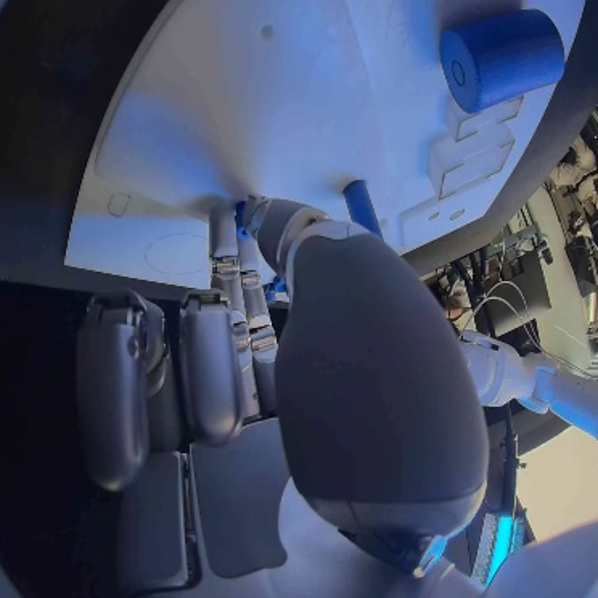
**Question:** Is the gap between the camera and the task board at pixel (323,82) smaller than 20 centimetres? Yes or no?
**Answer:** yes

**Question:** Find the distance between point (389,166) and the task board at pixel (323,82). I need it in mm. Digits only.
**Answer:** 84

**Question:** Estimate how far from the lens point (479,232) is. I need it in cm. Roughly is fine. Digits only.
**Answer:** 39

